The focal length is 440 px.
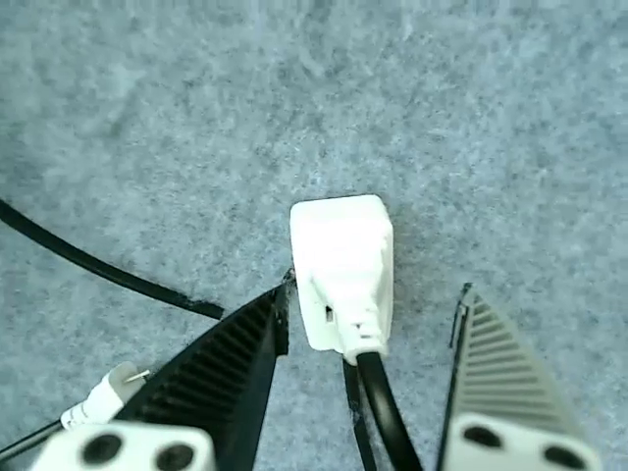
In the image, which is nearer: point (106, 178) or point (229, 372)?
point (229, 372)

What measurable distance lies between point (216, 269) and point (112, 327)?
4.7 cm

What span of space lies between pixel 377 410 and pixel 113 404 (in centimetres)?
12.1

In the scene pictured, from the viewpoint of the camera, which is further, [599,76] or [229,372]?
[599,76]

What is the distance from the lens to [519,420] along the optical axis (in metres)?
0.08

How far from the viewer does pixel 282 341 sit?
0.402ft

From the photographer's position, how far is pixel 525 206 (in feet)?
0.47

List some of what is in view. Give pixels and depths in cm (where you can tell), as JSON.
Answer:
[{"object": "grey bench", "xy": [491, 118], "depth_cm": 13.3}, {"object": "white socket block", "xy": [340, 254]}]

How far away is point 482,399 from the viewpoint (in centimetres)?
8.3

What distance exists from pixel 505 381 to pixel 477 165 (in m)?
0.07

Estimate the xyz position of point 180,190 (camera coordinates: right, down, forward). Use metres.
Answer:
(-0.043, -0.015, 0.142)

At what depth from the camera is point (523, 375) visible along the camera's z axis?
89 millimetres

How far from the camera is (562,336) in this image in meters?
0.17

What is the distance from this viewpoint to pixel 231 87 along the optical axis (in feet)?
0.42

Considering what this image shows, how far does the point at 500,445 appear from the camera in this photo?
0.236ft

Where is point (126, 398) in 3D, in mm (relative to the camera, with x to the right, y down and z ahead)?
(-69, 60, 164)

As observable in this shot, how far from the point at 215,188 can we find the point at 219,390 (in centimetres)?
7.0

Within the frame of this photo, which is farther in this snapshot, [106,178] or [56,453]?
[106,178]
